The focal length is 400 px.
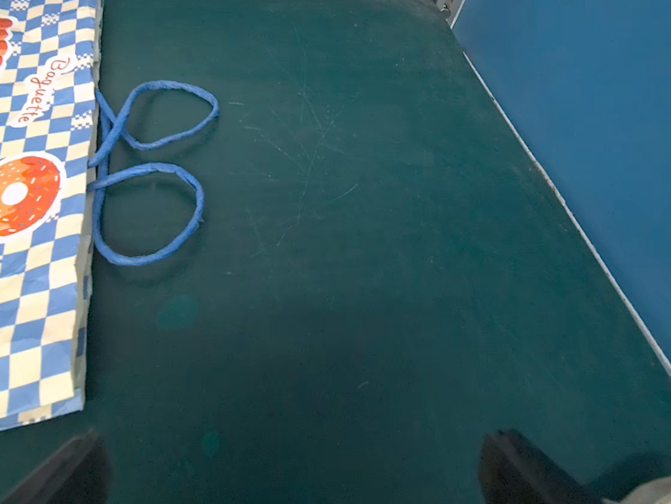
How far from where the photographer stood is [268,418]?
16.8cm

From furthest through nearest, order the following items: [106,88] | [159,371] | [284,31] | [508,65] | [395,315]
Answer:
1. [508,65]
2. [284,31]
3. [106,88]
4. [395,315]
5. [159,371]

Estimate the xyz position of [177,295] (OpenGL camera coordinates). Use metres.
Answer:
(-0.076, -0.019, -0.184)

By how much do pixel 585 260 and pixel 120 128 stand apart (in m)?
0.281

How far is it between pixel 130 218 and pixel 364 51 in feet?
0.730

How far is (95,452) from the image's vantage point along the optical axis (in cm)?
8.9

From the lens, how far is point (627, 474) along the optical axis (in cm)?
19.4

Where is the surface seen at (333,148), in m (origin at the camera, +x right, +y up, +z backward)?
(-0.003, 0.063, -0.258)

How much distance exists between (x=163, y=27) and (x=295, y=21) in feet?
0.346

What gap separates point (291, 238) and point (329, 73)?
14.4 cm

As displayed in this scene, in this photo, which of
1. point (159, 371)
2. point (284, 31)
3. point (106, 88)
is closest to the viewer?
point (159, 371)

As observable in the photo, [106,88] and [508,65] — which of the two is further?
[508,65]

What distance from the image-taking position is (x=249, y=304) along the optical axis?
7.50 inches

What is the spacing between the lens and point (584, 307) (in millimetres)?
237

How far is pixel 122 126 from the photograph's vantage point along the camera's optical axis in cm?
22.0

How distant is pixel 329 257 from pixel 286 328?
0.145 feet

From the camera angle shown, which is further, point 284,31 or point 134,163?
point 284,31

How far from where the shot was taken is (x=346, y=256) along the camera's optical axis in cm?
21.8

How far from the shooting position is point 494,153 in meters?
0.289

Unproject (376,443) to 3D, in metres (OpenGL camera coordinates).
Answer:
(0.016, -0.074, -0.174)

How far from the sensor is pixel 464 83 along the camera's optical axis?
32.7 cm

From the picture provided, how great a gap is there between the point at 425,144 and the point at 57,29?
26.5 centimetres

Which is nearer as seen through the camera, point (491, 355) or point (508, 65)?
point (491, 355)
